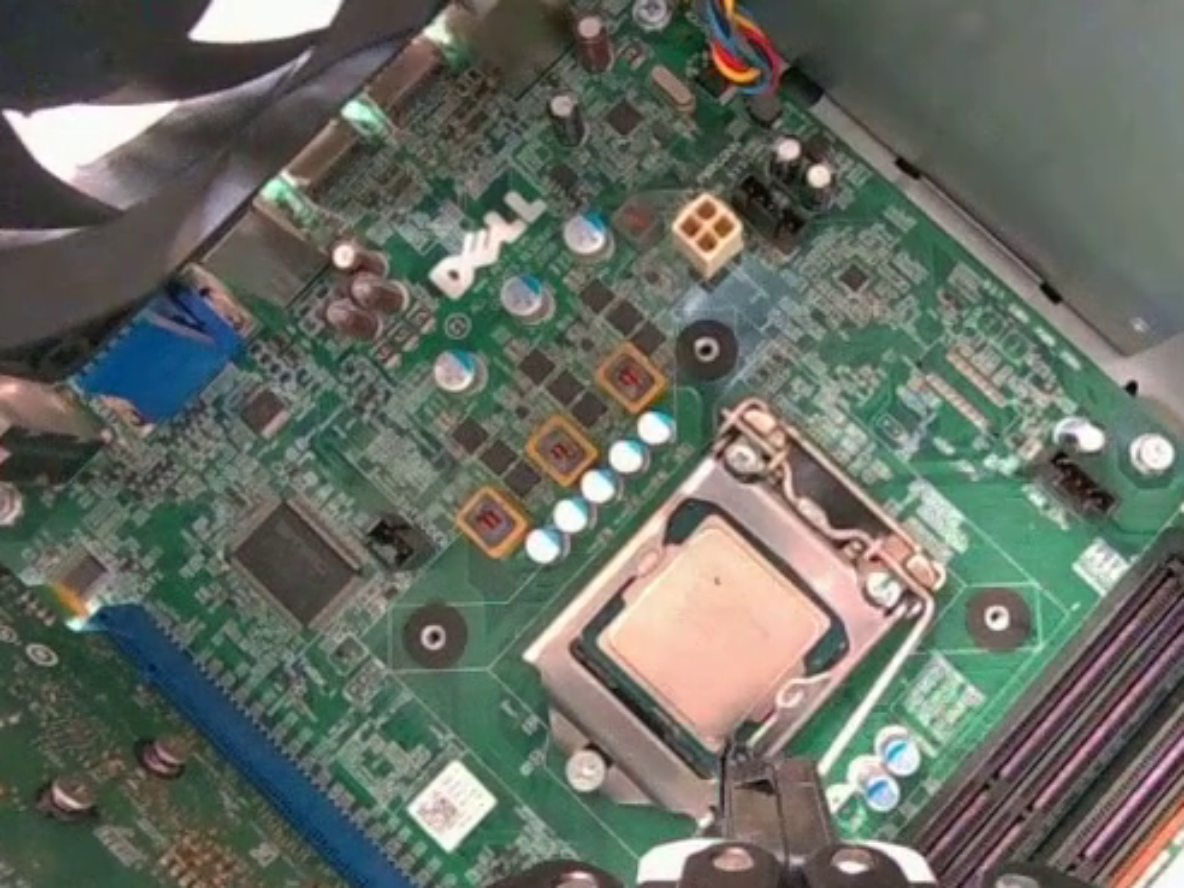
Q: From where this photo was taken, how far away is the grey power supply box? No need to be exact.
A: 5 inches.
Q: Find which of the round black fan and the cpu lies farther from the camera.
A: The cpu.
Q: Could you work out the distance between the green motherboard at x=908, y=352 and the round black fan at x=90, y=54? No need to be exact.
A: 5 inches.
